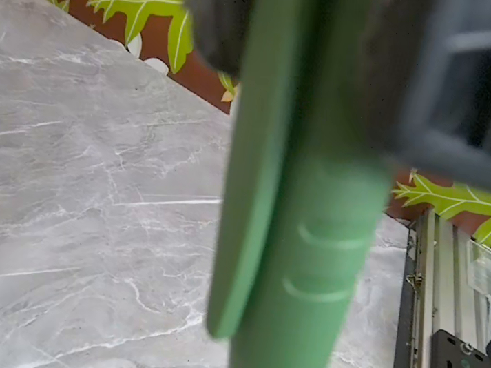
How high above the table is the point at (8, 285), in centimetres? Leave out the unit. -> 0.0
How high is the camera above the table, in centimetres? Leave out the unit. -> 34.2
